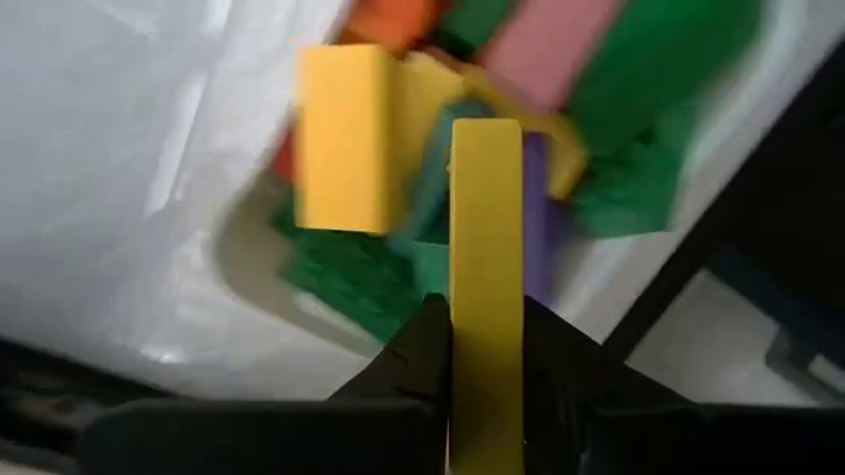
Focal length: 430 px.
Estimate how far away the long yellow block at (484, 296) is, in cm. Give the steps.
Physical span ~ 1.4 cm
Endpoints: (449, 296), (523, 296)
Apparent span = 523 - 449 = 74 px
Distance from the camera = focal length * physical span / apparent span = 430 * 1.4 / 74 = 8.1 cm
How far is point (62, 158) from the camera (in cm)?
21.7
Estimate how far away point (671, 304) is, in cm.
28.8
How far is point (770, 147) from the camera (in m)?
0.246
